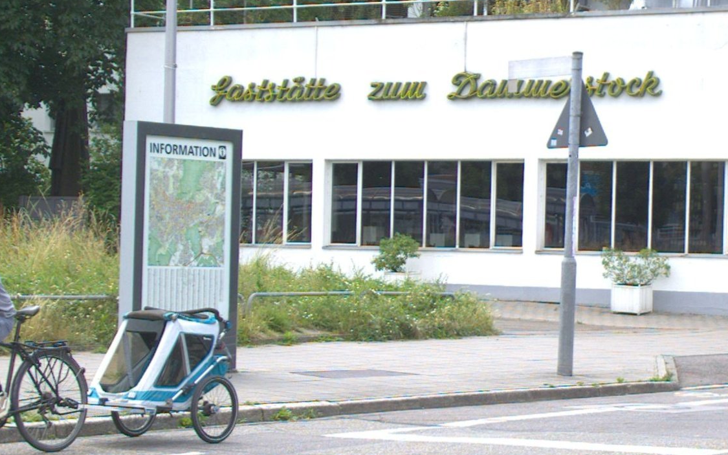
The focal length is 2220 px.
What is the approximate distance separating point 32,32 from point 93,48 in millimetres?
1163

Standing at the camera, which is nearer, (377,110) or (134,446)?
(134,446)

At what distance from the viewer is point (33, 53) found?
4209cm

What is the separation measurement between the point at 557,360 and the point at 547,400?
13.5ft

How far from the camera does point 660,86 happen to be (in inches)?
1425

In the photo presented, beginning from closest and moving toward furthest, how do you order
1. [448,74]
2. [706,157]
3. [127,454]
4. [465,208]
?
[127,454]
[706,157]
[448,74]
[465,208]

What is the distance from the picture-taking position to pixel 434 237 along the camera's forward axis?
38.2 metres

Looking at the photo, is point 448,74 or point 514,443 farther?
point 448,74

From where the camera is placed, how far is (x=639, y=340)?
3028 centimetres

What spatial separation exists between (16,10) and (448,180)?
9.06m

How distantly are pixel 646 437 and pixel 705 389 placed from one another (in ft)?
22.1

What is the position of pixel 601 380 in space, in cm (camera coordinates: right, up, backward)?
(244, -157, -2276)

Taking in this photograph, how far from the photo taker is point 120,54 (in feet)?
141

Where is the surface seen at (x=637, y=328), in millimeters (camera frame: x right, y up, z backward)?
(4062, -1493, -32877)

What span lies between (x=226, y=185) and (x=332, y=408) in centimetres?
326

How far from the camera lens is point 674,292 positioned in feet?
118

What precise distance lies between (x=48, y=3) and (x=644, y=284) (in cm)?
1441

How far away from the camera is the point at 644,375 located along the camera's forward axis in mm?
23843

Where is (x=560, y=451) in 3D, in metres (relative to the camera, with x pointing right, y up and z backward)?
(1.38, -1.56, -15.51)

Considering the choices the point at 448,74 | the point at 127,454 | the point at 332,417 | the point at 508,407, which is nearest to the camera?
the point at 127,454

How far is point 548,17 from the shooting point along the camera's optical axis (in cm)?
3740

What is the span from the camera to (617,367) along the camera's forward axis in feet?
80.6
